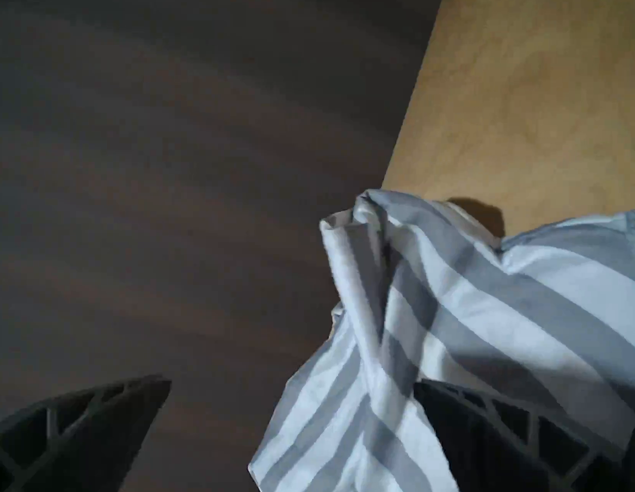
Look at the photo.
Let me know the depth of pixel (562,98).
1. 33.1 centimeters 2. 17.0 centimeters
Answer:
2
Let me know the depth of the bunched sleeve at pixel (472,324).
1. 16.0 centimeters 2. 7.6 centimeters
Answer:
1
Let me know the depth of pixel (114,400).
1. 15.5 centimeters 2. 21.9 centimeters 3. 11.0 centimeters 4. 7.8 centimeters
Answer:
4
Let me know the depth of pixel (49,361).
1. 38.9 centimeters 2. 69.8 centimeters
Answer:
2
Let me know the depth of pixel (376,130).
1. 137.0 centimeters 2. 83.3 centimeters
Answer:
2
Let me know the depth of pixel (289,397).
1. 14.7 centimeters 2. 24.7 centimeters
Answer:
2
